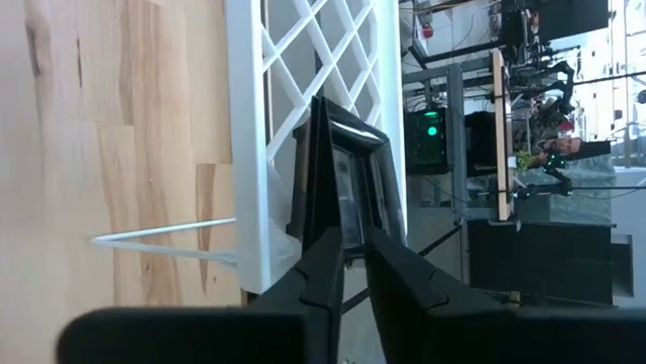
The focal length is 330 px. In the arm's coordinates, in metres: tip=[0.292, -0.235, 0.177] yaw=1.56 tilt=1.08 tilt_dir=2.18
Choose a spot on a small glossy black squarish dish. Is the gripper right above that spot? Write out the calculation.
Small glossy black squarish dish: pixel (341, 187)
Going straight down, the gripper lands at: (288, 239)
Gap right in the image ≈ 0.015 m
Gap up in the image ≈ 0.021 m
Image right, in the arm's axes = (cos(yaw), sin(yaw)) = (cos(1.56), sin(1.56)) = (0.011, 1.000)
Image up, in the arm's axes = (-sin(yaw), cos(yaw)) = (-1.000, 0.011)
Move = gap right · image right + gap up · image up = 0.015 · (0.011, 1.000) + 0.021 · (-1.000, 0.011) = (-0.021, 0.015) m
Target = tip + move = (0.292, -0.235) + (-0.021, 0.015) = (0.271, -0.220) m
Distance to move = √((-0.021)² + 0.015²) = 0.026 m
Lined up (within 0.02 m)? 0.026 ≥ 0.02, so no
